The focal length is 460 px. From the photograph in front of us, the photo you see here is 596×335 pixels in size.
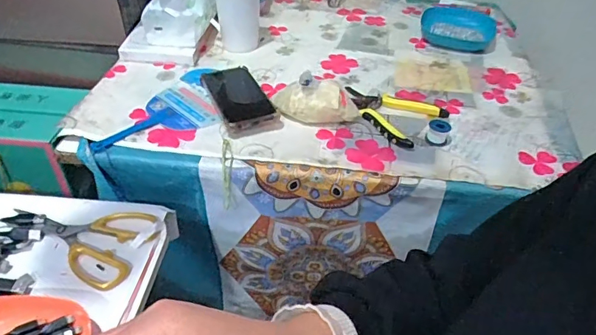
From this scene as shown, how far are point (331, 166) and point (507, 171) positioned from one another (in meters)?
0.231

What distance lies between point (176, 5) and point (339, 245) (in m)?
0.470

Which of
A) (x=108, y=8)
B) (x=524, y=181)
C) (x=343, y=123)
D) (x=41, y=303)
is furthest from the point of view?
(x=108, y=8)

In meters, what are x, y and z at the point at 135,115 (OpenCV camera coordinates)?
(-0.237, -0.075, 0.672)

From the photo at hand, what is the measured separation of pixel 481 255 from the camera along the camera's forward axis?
12.59 inches

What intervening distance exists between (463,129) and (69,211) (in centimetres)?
54.6

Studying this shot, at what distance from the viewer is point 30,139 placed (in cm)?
73.3

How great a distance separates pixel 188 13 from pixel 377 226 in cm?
46.4

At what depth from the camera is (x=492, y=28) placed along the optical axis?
926mm

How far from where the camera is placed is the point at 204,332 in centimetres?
23.6

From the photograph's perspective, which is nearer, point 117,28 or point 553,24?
point 117,28

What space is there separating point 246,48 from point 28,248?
1.653ft

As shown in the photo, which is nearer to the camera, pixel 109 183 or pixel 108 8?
pixel 109 183

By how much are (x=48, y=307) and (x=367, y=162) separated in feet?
1.302

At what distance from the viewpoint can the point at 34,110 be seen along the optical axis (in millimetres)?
796

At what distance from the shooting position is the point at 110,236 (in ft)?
1.742

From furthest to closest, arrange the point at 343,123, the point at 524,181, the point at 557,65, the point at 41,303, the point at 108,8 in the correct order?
1. the point at 557,65
2. the point at 108,8
3. the point at 343,123
4. the point at 524,181
5. the point at 41,303

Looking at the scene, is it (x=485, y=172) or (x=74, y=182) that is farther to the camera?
(x=74, y=182)

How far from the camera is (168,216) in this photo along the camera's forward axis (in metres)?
0.589

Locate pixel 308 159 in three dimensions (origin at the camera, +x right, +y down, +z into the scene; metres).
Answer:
(0.013, -0.010, 0.611)

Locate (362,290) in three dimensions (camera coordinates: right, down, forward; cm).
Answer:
(4.8, 9.1, 34.0)

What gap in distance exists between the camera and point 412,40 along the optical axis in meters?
0.879

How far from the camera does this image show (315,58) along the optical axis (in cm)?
82.2
